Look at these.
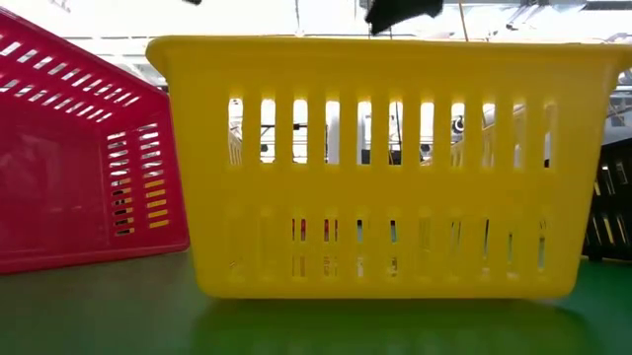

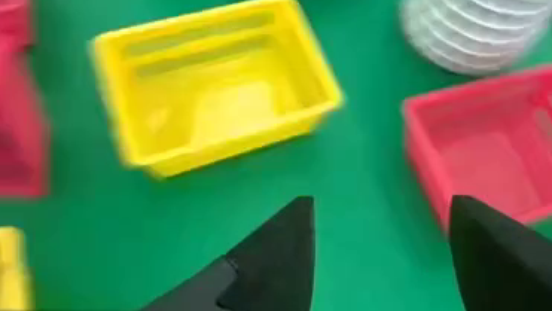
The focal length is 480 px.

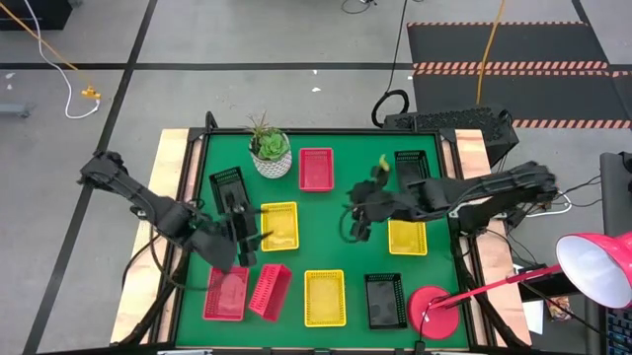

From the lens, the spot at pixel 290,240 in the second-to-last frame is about 8.1 centimeters away.
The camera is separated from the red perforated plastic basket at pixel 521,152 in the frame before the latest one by 39.0 centimeters.
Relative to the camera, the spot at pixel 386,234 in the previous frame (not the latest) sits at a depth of 35.8 centimeters.
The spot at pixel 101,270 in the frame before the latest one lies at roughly 34.2 centimeters from the camera.
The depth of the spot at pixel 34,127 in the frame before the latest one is 37.3 centimeters.
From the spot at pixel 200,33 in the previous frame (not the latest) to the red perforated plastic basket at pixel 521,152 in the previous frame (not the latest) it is 28.5 centimeters.
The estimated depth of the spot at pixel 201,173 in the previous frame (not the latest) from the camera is 37.5 centimeters.
